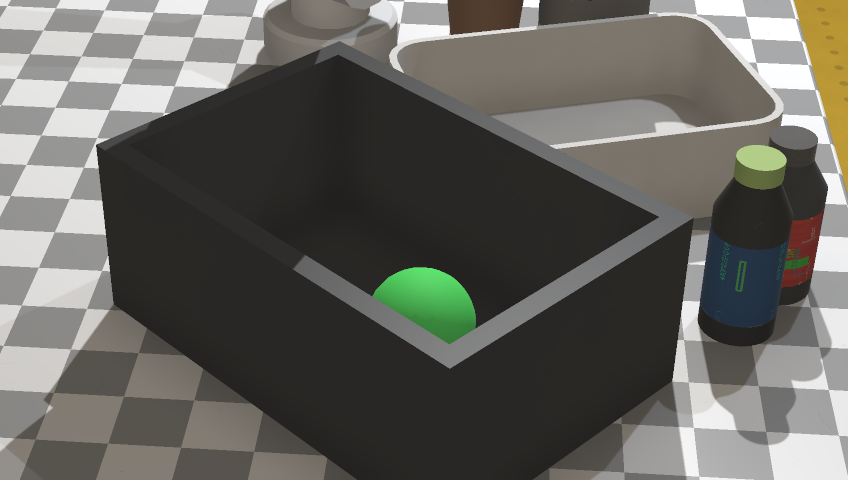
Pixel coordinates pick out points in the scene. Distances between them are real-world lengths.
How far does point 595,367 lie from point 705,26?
0.416 m

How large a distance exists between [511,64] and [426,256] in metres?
0.213

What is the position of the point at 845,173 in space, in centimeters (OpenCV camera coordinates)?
(66.5, -10.5, 258.4)

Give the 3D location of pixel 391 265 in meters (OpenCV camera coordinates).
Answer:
(-0.022, 0.017, 1.097)

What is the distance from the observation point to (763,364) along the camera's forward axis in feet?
3.348

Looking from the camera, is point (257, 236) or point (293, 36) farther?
point (293, 36)

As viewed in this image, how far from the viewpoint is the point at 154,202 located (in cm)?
97.0

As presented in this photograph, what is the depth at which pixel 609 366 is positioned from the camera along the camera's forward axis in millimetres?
940

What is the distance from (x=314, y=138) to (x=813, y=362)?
36.1 cm

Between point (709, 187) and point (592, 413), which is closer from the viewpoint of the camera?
point (592, 413)

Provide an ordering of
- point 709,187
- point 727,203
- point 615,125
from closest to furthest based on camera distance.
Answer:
1. point 727,203
2. point 709,187
3. point 615,125

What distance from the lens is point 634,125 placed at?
125.8cm

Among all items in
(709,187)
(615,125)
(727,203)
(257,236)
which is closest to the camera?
(257,236)

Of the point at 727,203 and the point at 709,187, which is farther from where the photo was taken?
the point at 709,187

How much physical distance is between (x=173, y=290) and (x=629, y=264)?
0.281 m

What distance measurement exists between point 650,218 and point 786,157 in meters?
0.131

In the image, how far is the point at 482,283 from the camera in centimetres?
108.1

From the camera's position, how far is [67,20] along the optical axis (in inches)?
54.92

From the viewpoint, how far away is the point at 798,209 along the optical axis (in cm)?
103.0

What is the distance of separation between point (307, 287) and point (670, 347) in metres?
0.237

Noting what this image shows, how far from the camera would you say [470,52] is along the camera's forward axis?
1234 mm

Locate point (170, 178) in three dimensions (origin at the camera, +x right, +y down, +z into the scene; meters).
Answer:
(-0.149, -0.036, 0.963)

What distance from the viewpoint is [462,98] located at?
1.254 meters
